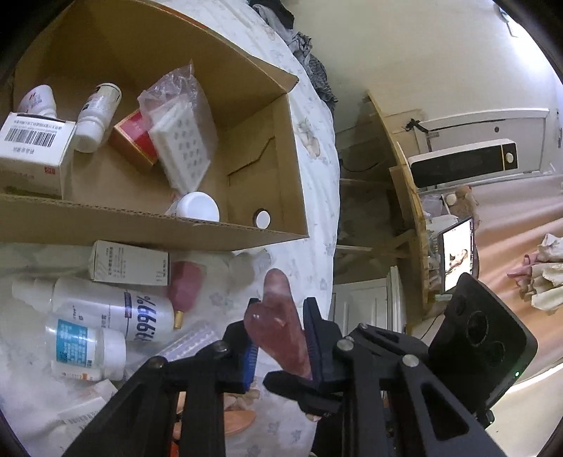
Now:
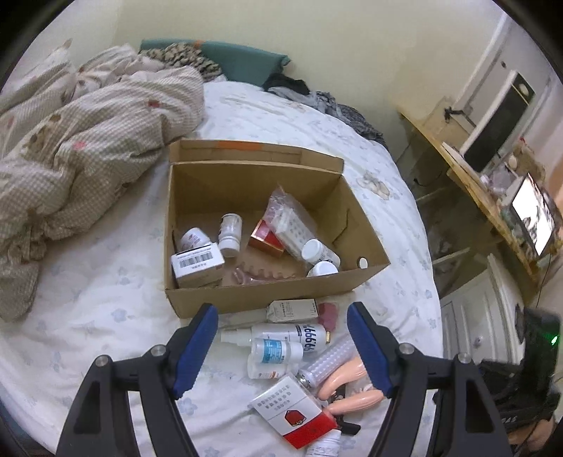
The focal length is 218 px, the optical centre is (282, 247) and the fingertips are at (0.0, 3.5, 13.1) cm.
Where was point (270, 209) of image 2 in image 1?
[157, 87]
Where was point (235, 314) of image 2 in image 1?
[46, 248]
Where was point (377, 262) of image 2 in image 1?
[289, 229]
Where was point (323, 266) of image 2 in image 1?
[197, 204]
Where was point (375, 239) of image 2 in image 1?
[301, 195]
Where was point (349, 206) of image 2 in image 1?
[277, 135]
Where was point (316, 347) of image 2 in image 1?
[156, 338]
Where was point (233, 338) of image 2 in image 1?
[28, 295]
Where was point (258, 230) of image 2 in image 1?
[130, 121]
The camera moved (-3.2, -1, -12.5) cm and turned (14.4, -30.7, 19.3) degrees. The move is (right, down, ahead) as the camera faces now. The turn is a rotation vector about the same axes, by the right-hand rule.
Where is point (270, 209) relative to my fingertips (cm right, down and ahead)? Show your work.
Match in image 1: (157, 87)
Lens distortion: too large to triangulate
Estimated depth ~ 31.8 cm
Right of the camera ~ -1.8 cm
Down from the camera ~ -5.7 cm
From the fingertips = (right, down, depth) - fingertips = (-1.8, -5.7, 31.8) - (0.0, 3.5, 13.1) = (-1.8, -9.2, 18.7) cm
Is that point where the fingertips would close? no
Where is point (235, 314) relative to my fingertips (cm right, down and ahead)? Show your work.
Match in image 1: (46, 248)
Lens distortion: too large to triangulate
Estimated depth ~ 27.1 cm
Right of the camera ~ -6.1 cm
Down from the camera ~ 8.8 cm
From the fingertips = (right, down, depth) - fingertips = (-6.1, 8.8, 27.1) - (0.0, 3.5, 13.1) = (-6.1, 5.3, 14.0) cm
Is that point where the fingertips would close? no
